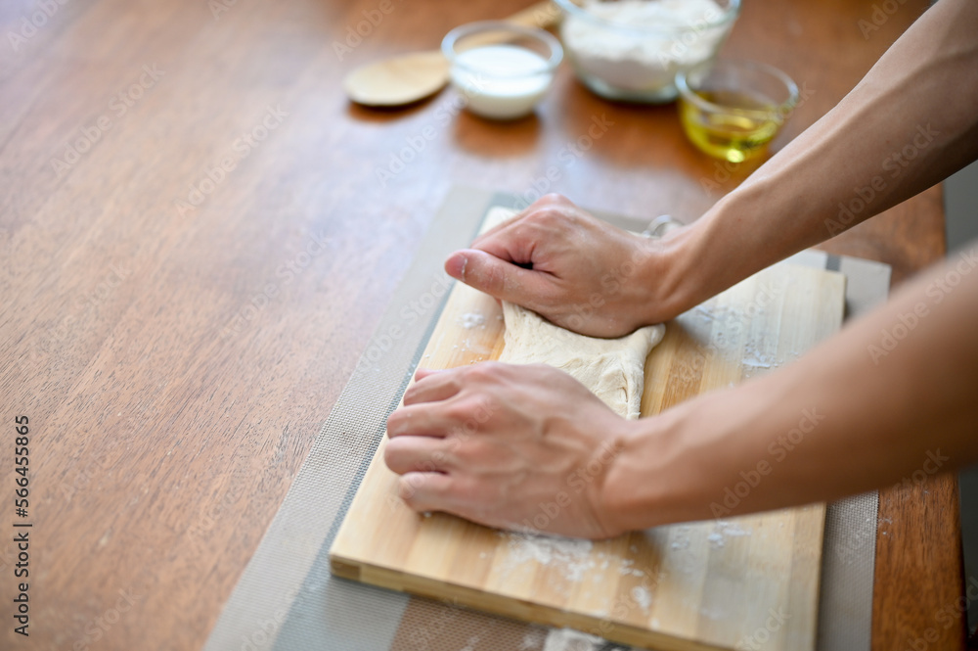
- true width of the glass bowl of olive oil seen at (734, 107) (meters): 0.10
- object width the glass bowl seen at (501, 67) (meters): 0.10
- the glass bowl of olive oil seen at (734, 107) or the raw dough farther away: glass bowl of olive oil
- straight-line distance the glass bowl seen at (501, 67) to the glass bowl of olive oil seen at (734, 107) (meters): 0.21
